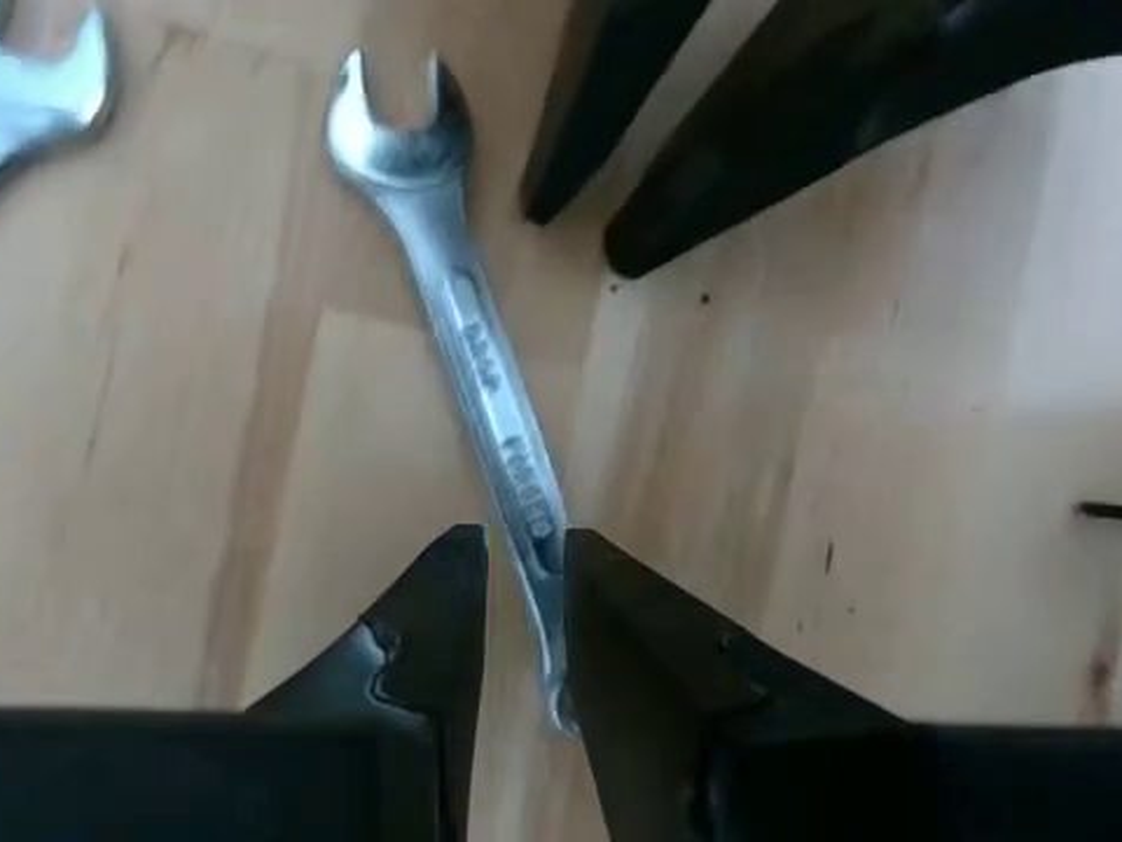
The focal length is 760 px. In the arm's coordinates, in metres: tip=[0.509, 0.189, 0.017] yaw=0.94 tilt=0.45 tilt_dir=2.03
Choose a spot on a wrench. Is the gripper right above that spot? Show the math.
Wrench: at (12, 104)
Spot straight below the gripper: (506, 543)
Offset right in the image ≈ -0.071 m
Offset up in the image ≈ 0.062 m
Image right, in the arm's axes = (cos(yaw), sin(yaw)) = (cos(0.94), sin(0.94)) = (0.590, 0.808)
Image up, in the arm's axes = (-sin(yaw), cos(yaw)) = (-0.808, 0.590)
Move = offset right × image right + offset up × image up = -0.071 × (0.590, 0.808) + 0.062 × (-0.808, 0.590) = (-0.092, -0.021) m
New position = tip + move = (0.509, 0.189) + (-0.092, -0.021) = (0.417, 0.168) m
Distance to move = √((-0.092)² + (-0.021)²) = 0.094 m
Lined up (within 0.02 m)? 0.094 ≥ 0.02, so no
